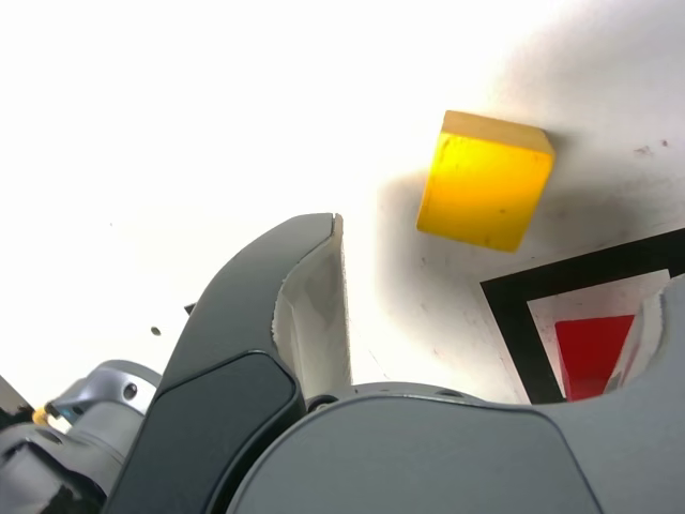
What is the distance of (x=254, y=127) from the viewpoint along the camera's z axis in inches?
8.28

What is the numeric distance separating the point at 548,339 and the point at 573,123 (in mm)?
113

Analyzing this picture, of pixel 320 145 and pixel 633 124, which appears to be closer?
pixel 633 124

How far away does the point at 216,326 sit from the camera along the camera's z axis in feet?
0.262

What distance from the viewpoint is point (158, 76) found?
8.31 inches

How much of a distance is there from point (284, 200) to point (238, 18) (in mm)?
88

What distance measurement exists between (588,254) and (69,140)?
0.292 meters

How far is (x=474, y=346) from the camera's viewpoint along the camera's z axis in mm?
238

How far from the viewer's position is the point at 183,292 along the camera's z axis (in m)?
0.283

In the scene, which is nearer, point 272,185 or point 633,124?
point 633,124

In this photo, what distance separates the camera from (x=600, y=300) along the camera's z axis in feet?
0.668

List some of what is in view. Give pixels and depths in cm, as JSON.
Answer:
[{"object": "red cube", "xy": [593, 353], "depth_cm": 19.1}, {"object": "yellow cube", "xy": [484, 178], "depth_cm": 15.0}]

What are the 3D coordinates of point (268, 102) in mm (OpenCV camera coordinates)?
(-35, -75, 202)

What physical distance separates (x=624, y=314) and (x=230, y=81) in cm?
22.4

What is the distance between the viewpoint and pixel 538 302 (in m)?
0.214

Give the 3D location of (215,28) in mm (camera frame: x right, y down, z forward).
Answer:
(-57, -106, 191)

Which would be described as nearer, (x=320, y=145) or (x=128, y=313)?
(x=320, y=145)

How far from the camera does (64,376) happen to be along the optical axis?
0.383 metres
